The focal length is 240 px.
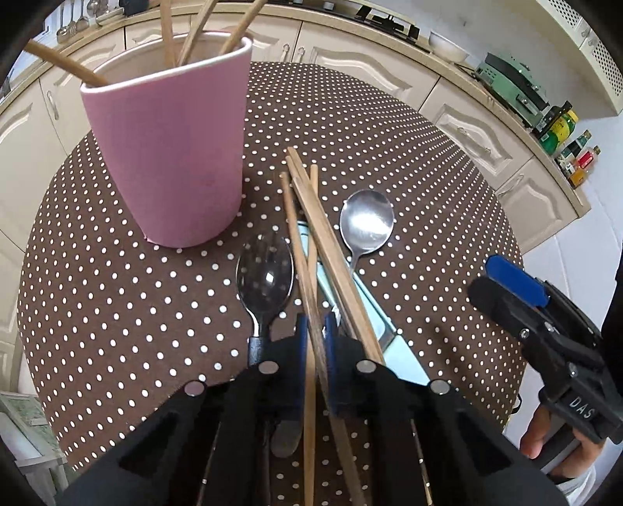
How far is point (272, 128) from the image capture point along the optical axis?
0.195 m

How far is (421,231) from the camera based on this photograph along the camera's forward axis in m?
0.185

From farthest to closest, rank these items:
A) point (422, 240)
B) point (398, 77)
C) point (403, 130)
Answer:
1. point (398, 77)
2. point (403, 130)
3. point (422, 240)

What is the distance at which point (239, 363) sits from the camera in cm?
11.9

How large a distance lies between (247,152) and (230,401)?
0.178 m

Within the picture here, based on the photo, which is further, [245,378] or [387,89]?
[387,89]

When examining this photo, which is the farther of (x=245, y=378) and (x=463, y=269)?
(x=463, y=269)

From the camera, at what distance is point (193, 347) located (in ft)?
0.378

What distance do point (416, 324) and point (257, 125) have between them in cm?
21.2

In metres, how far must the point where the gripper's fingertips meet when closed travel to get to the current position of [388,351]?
0.050

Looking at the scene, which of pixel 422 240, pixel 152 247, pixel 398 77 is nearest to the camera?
pixel 152 247

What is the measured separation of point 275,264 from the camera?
0.130 m

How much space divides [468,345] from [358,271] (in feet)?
0.369

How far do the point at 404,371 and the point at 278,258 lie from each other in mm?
102

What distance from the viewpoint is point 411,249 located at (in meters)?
0.174

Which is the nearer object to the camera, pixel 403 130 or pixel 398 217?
pixel 398 217

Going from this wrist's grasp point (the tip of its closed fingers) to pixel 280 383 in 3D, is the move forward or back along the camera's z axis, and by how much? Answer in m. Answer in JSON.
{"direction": "back", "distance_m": 0.061}

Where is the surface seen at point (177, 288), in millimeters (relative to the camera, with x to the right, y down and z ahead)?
(-80, 17, 126)

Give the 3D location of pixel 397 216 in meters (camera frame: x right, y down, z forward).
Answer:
(0.069, -0.036, 0.184)

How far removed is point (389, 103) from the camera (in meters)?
0.296

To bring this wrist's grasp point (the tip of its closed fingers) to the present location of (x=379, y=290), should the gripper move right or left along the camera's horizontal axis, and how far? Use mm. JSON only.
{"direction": "right", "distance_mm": 44}

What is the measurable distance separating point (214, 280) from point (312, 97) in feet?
0.775

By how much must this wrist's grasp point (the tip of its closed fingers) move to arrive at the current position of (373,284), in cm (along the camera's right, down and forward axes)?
(4.0, -1.9, 2.4)

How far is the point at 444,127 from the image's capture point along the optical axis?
545mm

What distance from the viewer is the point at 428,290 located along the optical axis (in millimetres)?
162

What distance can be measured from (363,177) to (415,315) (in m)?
0.120

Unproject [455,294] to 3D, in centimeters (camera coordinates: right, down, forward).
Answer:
(11.6, 2.7, 16.9)
